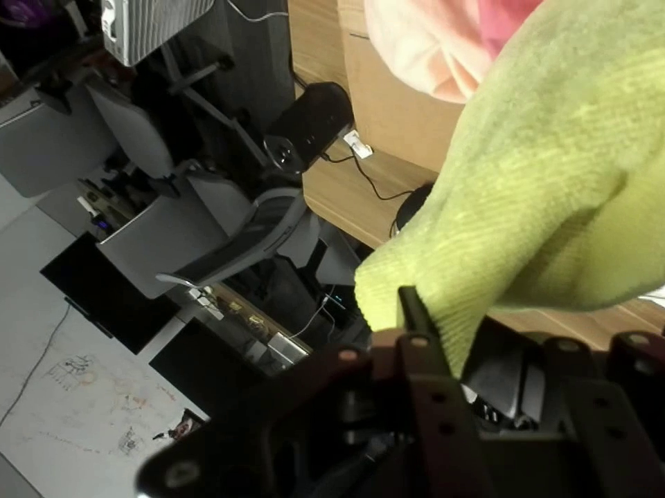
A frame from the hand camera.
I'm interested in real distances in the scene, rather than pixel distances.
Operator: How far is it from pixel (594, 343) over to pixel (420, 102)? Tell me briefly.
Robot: Straight line: 2.7 ft.
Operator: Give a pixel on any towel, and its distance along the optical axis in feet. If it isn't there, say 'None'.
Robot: (553, 180), 0.4 ft
